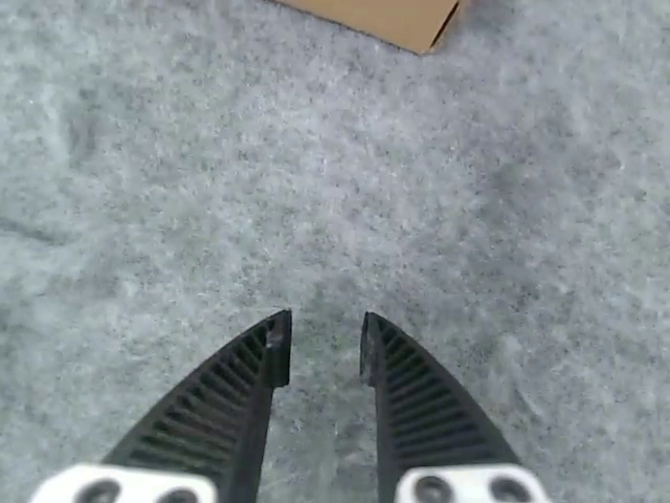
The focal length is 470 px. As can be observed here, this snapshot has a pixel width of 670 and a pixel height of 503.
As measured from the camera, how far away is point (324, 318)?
5.63 inches

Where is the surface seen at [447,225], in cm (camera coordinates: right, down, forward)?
(3.3, -0.9, 15.3)

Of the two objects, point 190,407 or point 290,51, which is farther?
point 290,51

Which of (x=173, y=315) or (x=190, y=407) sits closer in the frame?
(x=190, y=407)

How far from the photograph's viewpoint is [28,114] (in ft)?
0.46

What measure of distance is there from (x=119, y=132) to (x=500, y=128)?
12.2cm

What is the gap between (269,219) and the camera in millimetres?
146

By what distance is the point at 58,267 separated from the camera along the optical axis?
136 mm

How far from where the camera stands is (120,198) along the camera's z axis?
14.1 centimetres

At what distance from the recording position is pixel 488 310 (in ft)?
0.49

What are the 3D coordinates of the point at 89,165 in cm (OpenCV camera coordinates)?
(-7.6, -2.6, 14.1)

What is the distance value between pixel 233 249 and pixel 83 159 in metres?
0.05

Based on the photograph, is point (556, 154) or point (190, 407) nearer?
point (190, 407)

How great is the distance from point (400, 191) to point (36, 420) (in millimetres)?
124

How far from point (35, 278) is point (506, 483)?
131 mm

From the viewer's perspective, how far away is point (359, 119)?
15.5 centimetres

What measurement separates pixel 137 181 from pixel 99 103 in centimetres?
2.7

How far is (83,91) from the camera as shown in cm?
14.5

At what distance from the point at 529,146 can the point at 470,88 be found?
0.091ft

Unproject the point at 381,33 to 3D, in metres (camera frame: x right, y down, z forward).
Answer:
(0.012, -0.072, 0.156)

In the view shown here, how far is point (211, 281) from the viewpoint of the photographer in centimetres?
14.1
